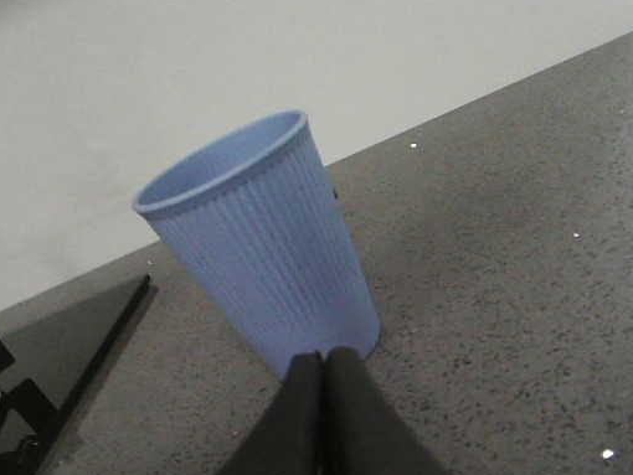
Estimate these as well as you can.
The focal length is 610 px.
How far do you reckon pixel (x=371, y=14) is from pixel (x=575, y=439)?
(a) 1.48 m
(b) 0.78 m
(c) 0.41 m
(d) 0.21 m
(c) 0.41 m

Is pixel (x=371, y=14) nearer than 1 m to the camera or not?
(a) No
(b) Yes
(b) Yes

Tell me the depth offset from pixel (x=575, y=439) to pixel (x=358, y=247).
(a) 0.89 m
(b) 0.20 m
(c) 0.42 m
(b) 0.20 m

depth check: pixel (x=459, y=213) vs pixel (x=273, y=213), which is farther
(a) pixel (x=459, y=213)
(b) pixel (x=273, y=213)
(a) pixel (x=459, y=213)

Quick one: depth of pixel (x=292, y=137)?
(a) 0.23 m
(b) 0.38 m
(a) 0.23 m

